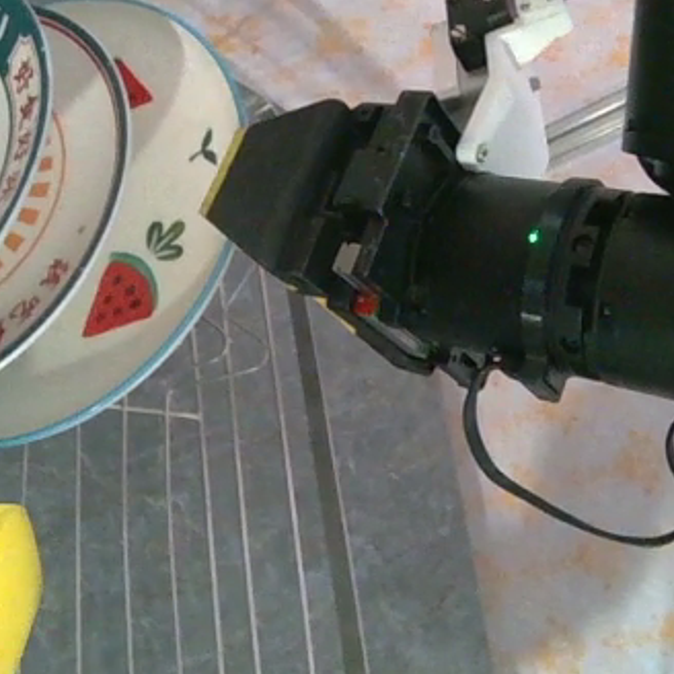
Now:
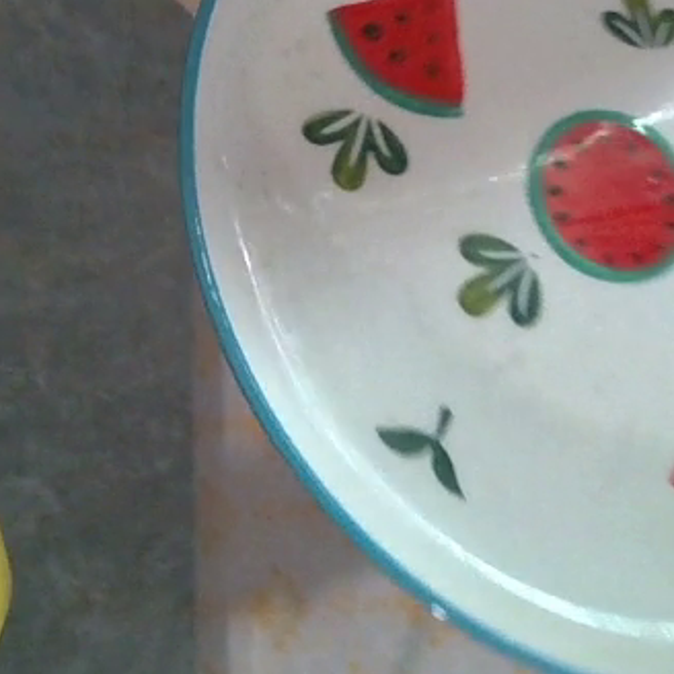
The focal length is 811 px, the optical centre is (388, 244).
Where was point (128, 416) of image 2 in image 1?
[413, 492]
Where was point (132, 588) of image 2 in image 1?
[439, 627]
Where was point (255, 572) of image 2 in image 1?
[533, 623]
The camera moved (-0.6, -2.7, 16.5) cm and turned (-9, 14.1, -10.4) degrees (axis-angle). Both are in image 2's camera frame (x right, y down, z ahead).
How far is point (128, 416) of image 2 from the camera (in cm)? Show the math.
Match in image 1: (413, 492)
Lens distortion: small
Corrected for the turn = (413, 492) rotated by (9, -14.1, 10.4) degrees = (180, 345)
Disparity in y = 345 - 416 = -71 px
Pixels from centre = 345 - 244 = 101 px
Depth = (focal length · move down - pixels from centre · move ahead) / disparity = (811 · (-2.7) - 101 · 16.5) / (-71) = (-2189.7 - 1666.5) / (-71) = -3856.2 / (-71) = 54.3 cm
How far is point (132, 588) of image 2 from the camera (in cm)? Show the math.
Match in image 1: (439, 627)
Lens distortion: small
Corrected for the turn = (439, 627) rotated by (9, -14.1, 10.4) degrees = (184, 473)
Disparity in y = 473 - 588 = -115 px
Pixels from centre = 473 - 244 = 229 px
Depth = (focal length · move down - pixels from centre · move ahead) / disparity = (811 · (-2.7) - 229 · 16.5) / (-115) = (-2189.7 - 3778.5) / (-115) = -5968.2 / (-115) = 51.9 cm
